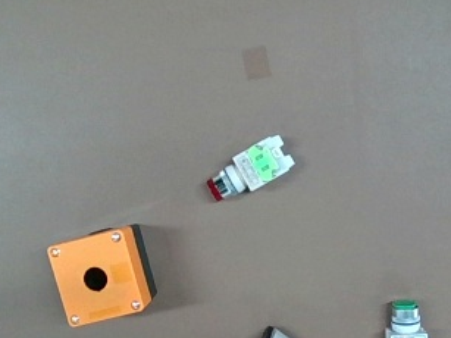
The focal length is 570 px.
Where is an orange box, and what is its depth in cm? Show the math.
Pixel: (103, 275)
Endpoints: (92, 234), (113, 317)
Apparent span = √((113 - 92)² + (317 - 234)²) = 86 px
Real span ≈ 7.7 cm
Depth = focal length · real span / apparent span = 570 · 7.7 / 86 = 51.0 cm
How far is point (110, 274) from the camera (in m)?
0.513
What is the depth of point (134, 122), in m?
0.556
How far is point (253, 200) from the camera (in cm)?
56.7
